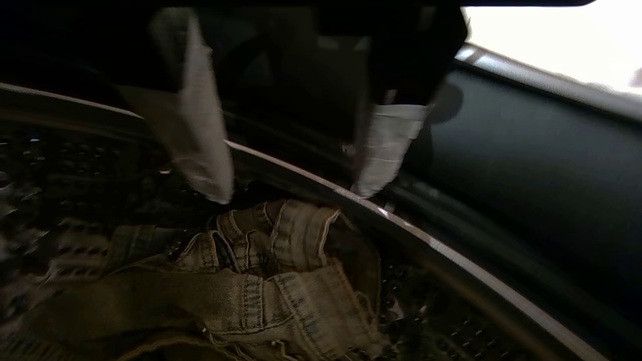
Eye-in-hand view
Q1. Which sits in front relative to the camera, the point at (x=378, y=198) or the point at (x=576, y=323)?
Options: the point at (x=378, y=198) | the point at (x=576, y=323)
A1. the point at (x=378, y=198)

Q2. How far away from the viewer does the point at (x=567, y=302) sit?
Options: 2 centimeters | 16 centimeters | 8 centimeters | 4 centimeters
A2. 16 centimeters

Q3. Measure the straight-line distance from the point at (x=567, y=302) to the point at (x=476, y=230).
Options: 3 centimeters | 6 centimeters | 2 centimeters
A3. 6 centimeters

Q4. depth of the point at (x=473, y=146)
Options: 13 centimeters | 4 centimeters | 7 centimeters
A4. 13 centimeters

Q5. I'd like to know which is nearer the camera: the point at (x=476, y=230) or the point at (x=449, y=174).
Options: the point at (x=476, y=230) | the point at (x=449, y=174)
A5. the point at (x=449, y=174)

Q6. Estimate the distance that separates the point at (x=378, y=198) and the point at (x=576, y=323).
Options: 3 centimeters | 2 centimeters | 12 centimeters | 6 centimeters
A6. 12 centimeters

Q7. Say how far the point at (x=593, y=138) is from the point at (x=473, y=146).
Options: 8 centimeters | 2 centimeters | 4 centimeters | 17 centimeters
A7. 4 centimeters

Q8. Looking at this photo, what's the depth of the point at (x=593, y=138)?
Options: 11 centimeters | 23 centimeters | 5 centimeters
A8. 11 centimeters

